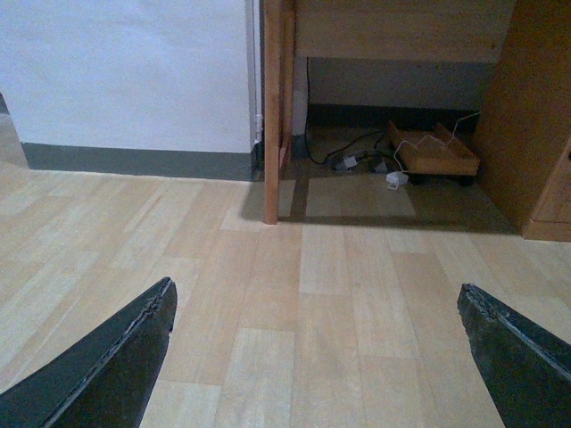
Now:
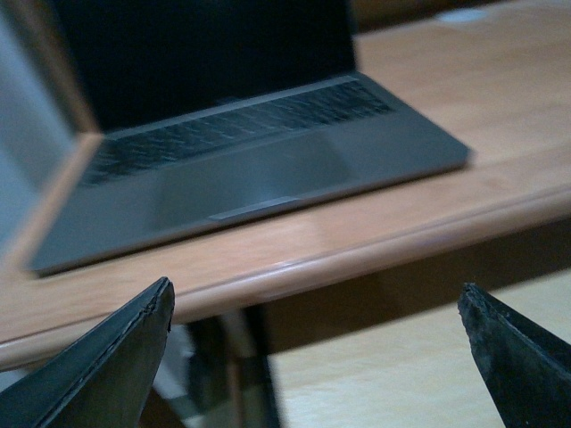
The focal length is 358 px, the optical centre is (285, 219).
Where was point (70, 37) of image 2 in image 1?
out of view
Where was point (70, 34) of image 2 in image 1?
out of view
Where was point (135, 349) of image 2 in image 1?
on the gripper
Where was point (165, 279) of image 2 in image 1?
on the gripper
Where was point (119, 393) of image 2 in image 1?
on the gripper
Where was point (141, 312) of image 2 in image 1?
on the gripper
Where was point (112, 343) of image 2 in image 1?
on the gripper
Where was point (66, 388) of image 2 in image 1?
on the gripper
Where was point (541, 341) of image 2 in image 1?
on the gripper
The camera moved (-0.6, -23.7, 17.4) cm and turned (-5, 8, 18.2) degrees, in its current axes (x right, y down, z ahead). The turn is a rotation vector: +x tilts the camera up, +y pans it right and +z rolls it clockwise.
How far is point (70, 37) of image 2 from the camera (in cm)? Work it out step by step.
Match in image 1: out of view, so can't triangulate
Estimated depth: about 35.1 cm
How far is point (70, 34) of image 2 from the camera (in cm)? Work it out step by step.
Match in image 1: out of view, so can't triangulate
Estimated depth: about 34.9 cm
